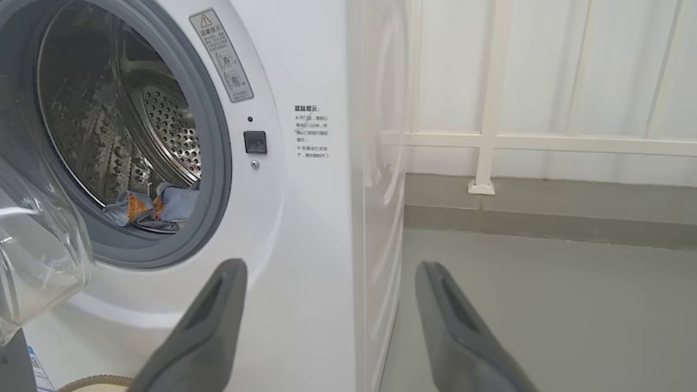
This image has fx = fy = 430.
What's the camera depth reading for pixel (38, 57) in metres? Format: JSON

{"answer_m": 0.485}

Is pixel (462, 92) out past 0.5 m from the camera? Format: JSON

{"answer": true}

Please report the distance between the lens and pixel (296, 359). (Unit: metres) Format: JSON

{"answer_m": 0.472}

Which is closest to the camera between pixel (158, 104) and pixel (483, 85)? Format: JSON

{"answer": "pixel (158, 104)"}

Which is further off, pixel (398, 282) or pixel (694, 51)? Format: JSON

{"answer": "pixel (694, 51)"}

Taking depth into account, what's the distance between pixel (158, 104) and pixel (38, 57) in metres? Format: JSON

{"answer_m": 0.249}

